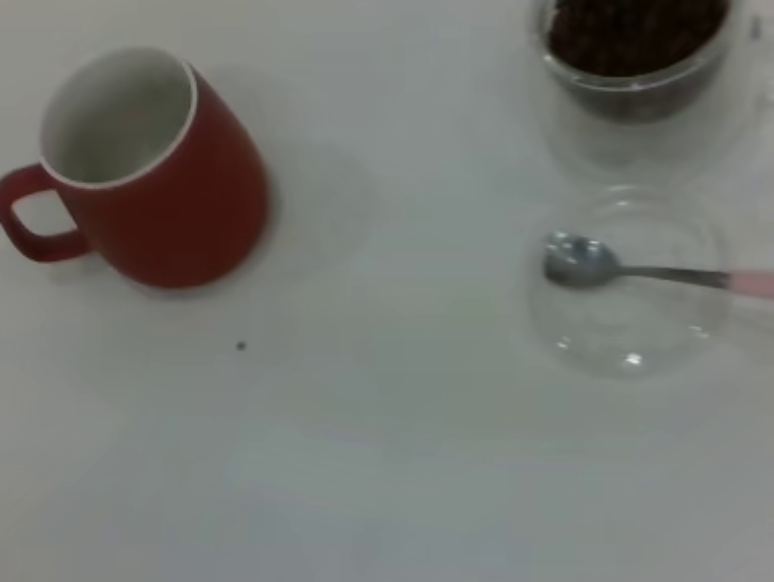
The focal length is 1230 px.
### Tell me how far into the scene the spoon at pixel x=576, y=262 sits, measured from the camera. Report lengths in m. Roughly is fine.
0.54m or so.

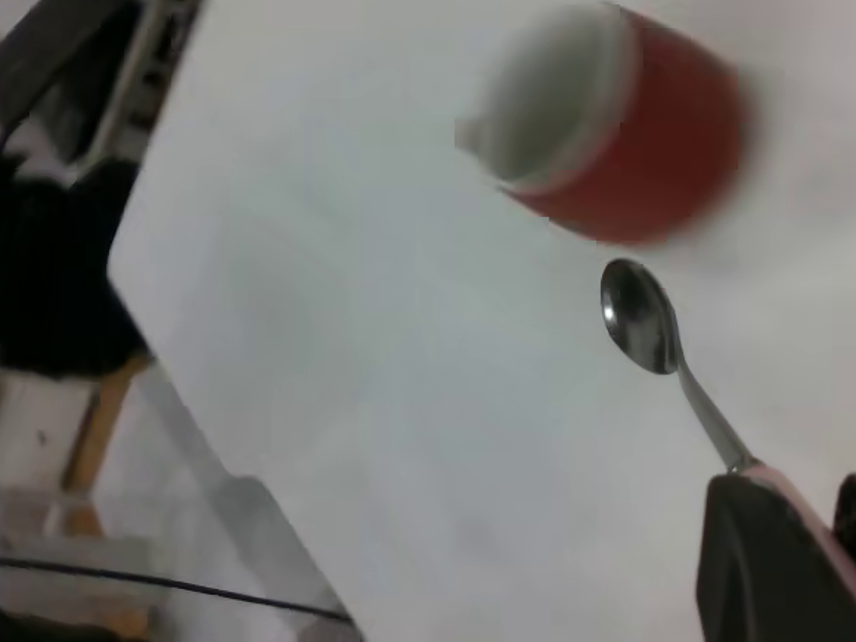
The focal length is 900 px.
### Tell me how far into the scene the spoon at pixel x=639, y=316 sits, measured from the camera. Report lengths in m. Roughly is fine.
0.20m or so.

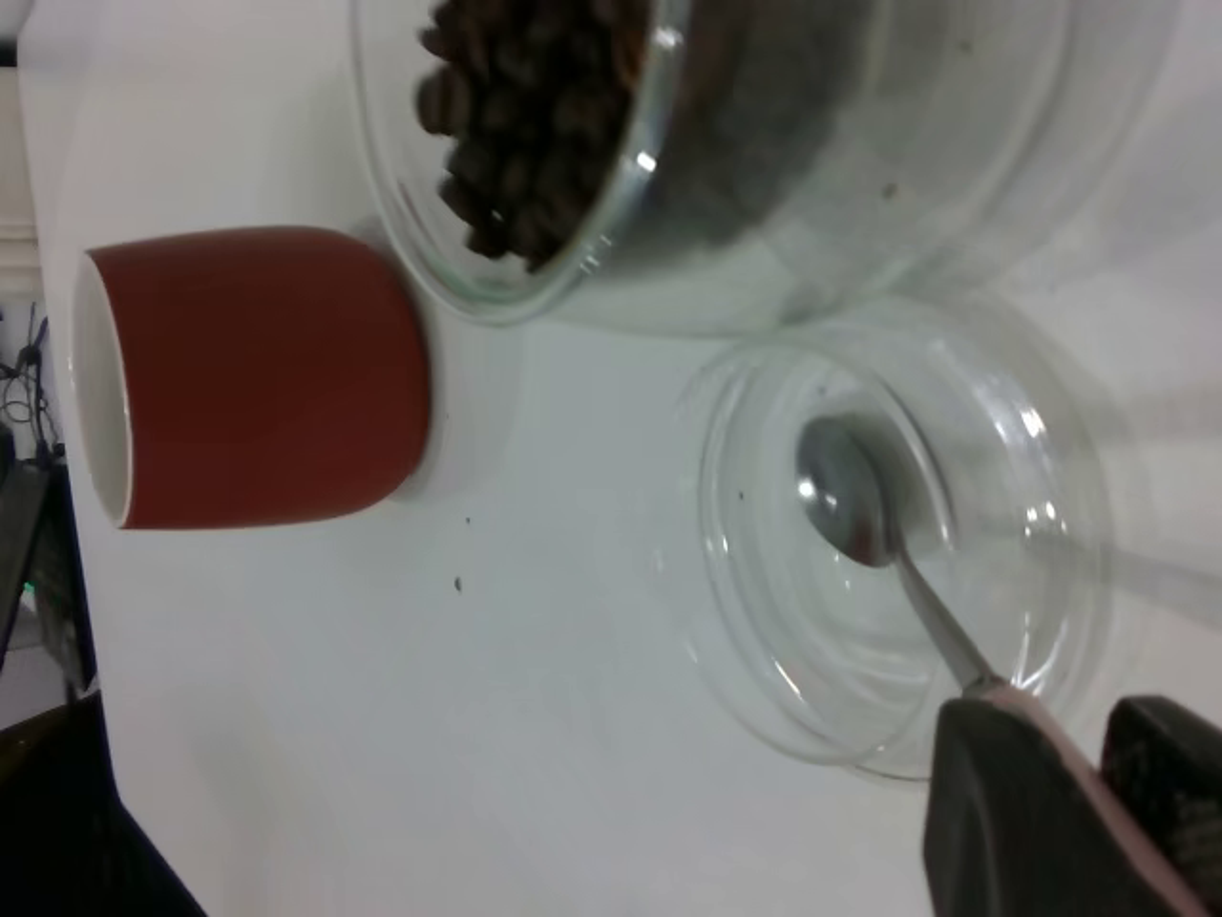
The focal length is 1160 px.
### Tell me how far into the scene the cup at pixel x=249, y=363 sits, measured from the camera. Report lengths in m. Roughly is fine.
0.32m or so.

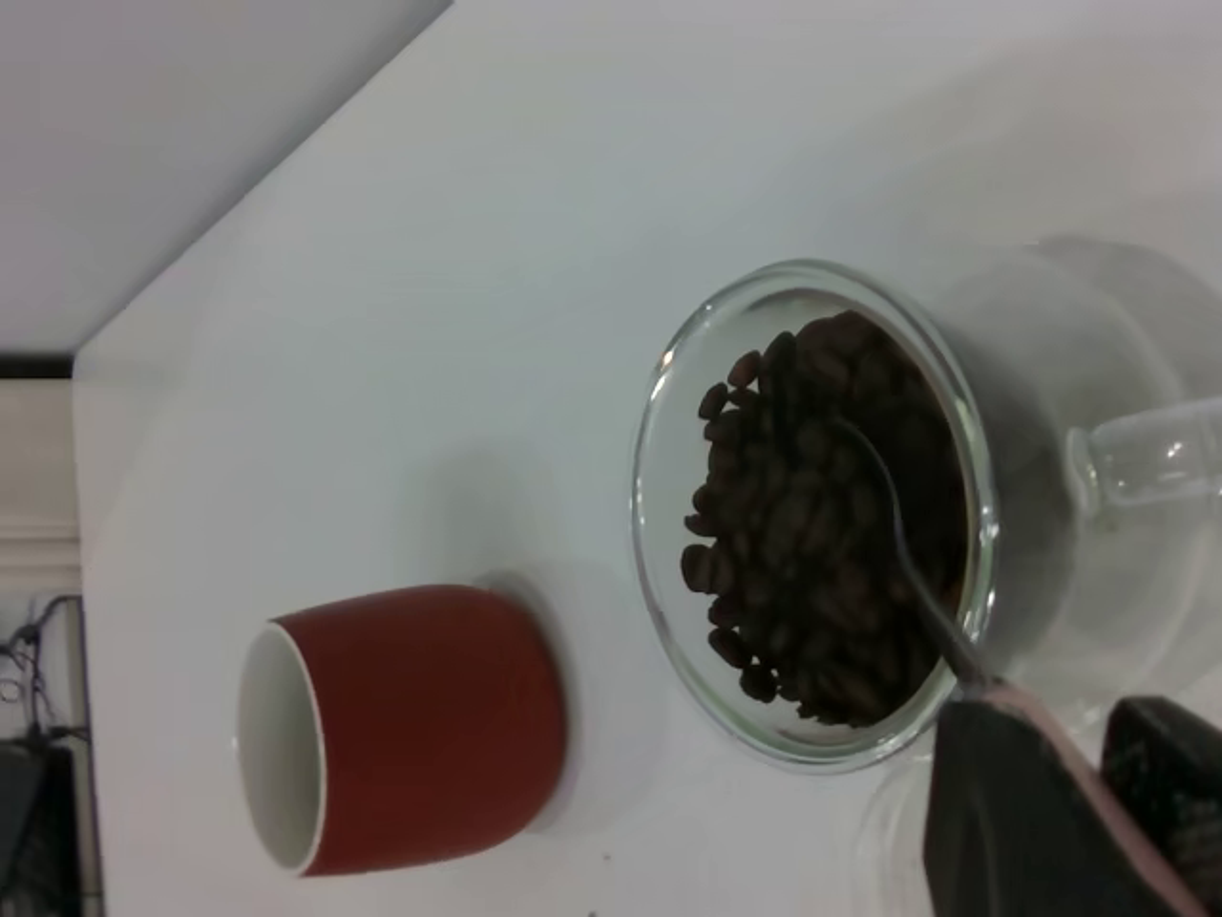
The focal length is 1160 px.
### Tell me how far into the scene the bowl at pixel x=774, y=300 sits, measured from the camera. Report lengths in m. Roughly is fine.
0.21m or so.

